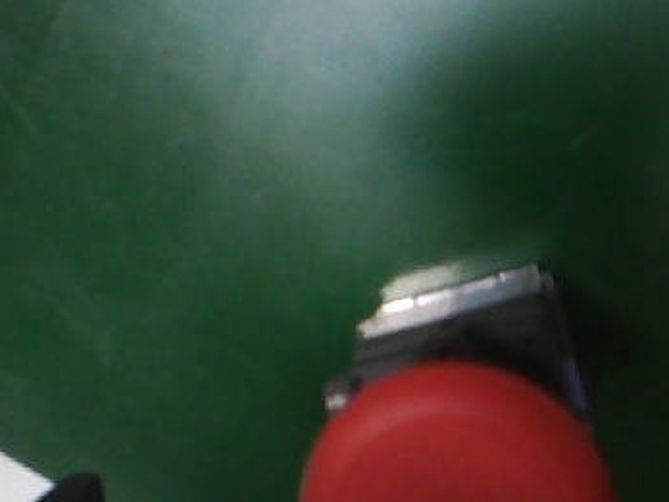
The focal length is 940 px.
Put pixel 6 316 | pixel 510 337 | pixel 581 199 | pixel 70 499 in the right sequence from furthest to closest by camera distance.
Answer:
pixel 6 316 > pixel 581 199 > pixel 510 337 > pixel 70 499

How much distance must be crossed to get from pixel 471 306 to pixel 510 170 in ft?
0.101

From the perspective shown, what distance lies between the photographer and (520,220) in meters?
0.175

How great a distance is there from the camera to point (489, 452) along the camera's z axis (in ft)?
0.375

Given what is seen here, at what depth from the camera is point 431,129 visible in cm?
17.5

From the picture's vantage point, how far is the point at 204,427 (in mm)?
193

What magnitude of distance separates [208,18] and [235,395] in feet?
0.239

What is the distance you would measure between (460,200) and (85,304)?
7.8 centimetres

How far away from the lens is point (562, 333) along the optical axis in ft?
0.500

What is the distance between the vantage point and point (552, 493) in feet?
0.373

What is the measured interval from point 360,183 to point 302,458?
0.185 ft

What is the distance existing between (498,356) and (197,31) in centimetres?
8.3

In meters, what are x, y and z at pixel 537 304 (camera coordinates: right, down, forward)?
(0.033, 0.009, 0.151)

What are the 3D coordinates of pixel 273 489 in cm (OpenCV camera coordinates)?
(-1.2, 4.9, 19.2)

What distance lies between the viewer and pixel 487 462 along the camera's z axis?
114 millimetres

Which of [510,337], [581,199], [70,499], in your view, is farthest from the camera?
[581,199]

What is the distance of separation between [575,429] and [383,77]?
81mm

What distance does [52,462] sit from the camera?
0.657 feet

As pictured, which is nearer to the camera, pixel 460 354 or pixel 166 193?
pixel 460 354

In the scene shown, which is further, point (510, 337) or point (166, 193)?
point (166, 193)

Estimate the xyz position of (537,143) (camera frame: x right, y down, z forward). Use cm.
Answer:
(3.7, -2.0, 17.2)

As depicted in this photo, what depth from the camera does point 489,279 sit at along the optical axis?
173mm
